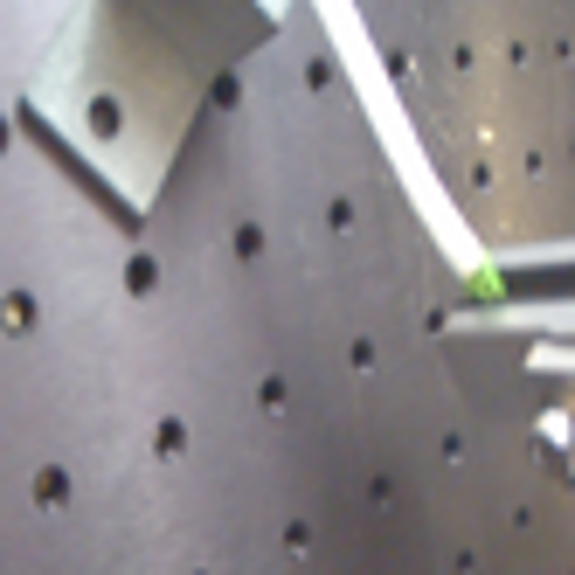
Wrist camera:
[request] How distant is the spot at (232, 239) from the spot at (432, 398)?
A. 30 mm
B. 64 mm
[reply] B. 64 mm
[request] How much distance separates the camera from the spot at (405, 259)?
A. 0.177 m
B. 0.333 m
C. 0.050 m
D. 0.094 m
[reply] A. 0.177 m
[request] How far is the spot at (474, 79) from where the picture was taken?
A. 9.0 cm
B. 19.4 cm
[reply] B. 19.4 cm
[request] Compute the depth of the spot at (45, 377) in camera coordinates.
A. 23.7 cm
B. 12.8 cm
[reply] B. 12.8 cm
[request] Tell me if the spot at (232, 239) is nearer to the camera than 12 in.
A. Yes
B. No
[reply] A. Yes
